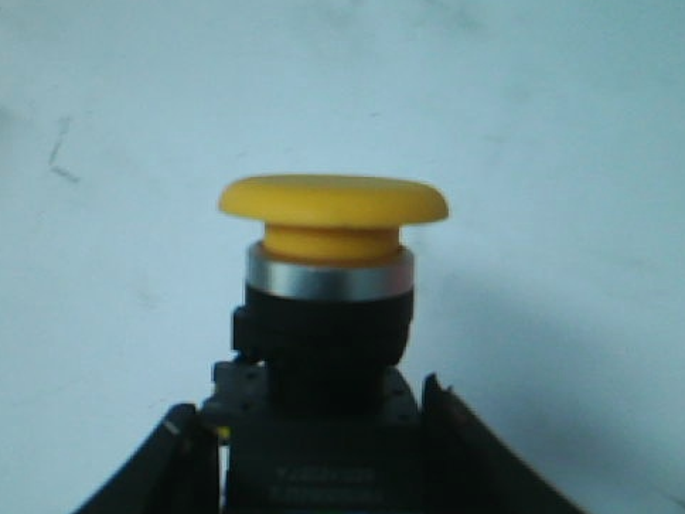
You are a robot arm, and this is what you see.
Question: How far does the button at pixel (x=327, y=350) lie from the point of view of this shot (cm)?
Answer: I'd say 10.7 centimeters.

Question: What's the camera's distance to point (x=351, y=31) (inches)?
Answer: Point (x=351, y=31) sits about 12.8 inches away.

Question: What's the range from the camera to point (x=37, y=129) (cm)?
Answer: About 34.9 centimeters from the camera.

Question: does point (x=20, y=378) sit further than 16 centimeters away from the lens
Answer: yes

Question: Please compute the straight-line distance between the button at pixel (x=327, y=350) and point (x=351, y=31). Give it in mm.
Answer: My estimate is 249 millimeters.

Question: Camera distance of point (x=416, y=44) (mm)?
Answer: 319 millimeters.

